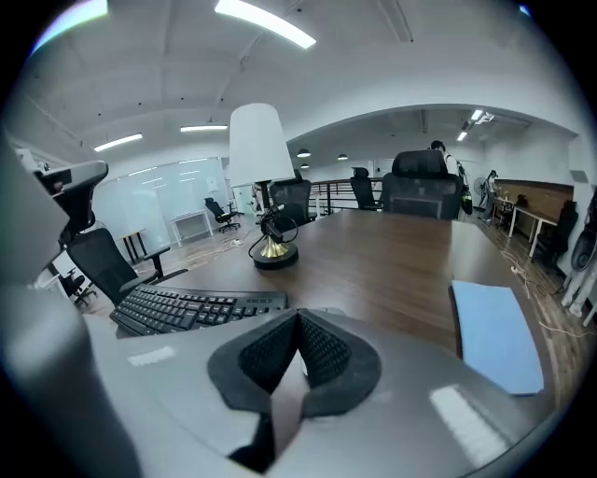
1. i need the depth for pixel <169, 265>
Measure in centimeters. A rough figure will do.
around 219 cm
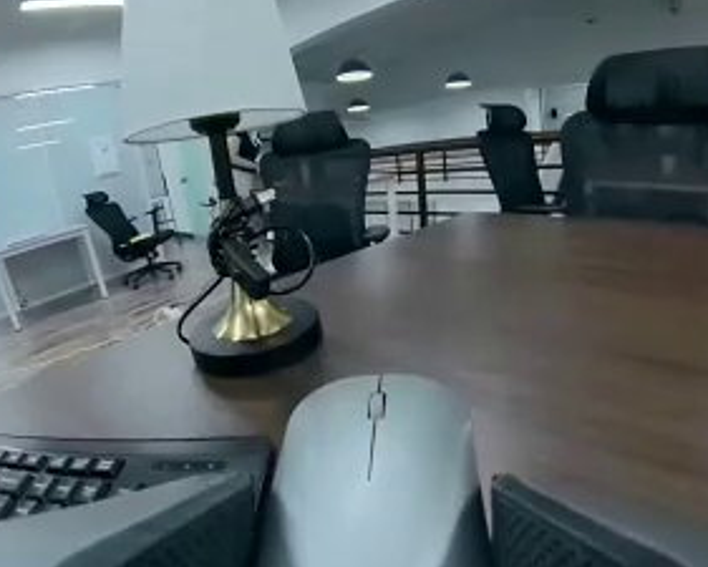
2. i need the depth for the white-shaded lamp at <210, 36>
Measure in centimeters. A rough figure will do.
around 23 cm
